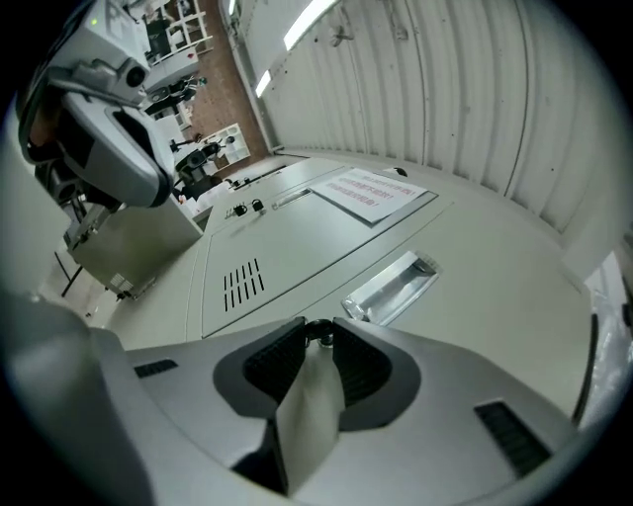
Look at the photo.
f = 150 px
Estimate, in the real 3D scene, the distance from the small dark key at pixel (317, 328) to the surface at (405, 318). [cm] Just the number. Answer: 7.6
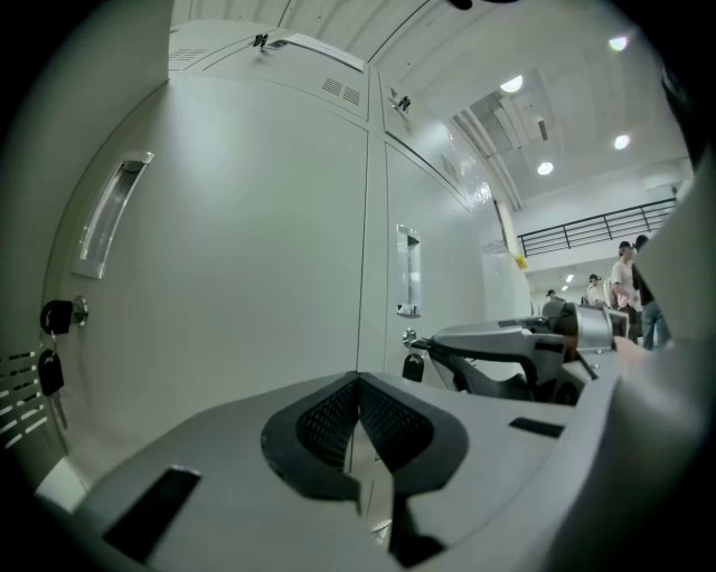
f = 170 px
Estimate, in the real 3D scene, the distance from the surface at (374, 387) to the surface at (358, 438). [cm] Just the number. Answer: 9.5
